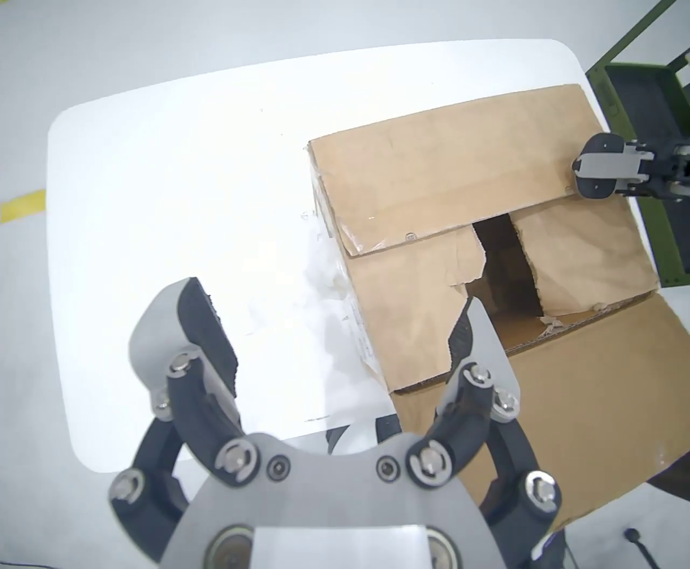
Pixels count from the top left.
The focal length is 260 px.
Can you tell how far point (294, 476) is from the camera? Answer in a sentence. In this image, the depth of point (294, 476) is roughly 5.8 centimetres.
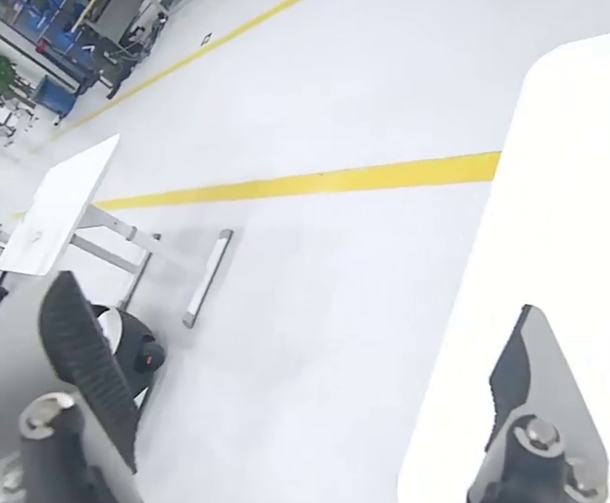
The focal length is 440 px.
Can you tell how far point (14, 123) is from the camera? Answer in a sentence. In this image, the depth of point (14, 123) is roughly 582.9 centimetres.
